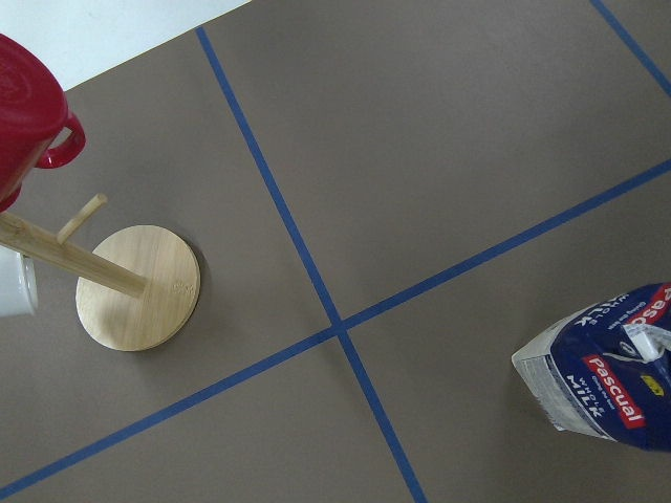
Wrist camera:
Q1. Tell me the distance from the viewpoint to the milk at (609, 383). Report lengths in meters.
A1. 0.286m.

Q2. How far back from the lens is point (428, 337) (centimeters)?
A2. 44.7cm.

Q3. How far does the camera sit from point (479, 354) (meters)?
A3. 0.438m.

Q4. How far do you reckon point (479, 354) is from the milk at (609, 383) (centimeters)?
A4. 15.5cm.

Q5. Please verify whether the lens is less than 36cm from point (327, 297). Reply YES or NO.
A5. NO.

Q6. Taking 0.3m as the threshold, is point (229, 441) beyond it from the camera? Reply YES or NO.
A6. YES.

